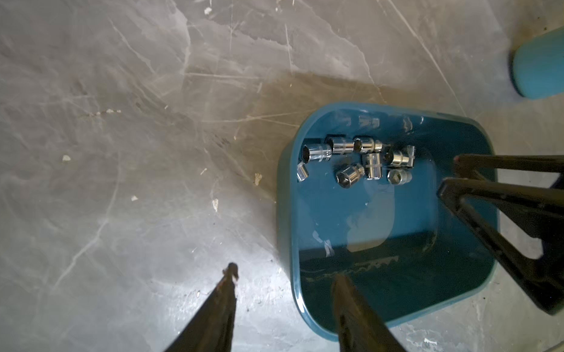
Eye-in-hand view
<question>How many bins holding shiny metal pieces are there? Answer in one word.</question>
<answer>One</answer>
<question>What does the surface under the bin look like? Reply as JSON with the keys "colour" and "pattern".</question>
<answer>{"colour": "grey", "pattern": "marbled"}</answer>
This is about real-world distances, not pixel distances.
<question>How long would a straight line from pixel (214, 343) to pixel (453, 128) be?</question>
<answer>27.5 cm or so.</answer>
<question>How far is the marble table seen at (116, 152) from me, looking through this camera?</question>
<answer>Roughly 15.3 cm.</answer>
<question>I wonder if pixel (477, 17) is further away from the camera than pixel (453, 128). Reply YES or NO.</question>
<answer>YES</answer>
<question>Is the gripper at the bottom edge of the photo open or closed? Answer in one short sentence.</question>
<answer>The gripper is open.</answer>
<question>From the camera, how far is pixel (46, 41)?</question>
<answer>13.9 cm from the camera.</answer>
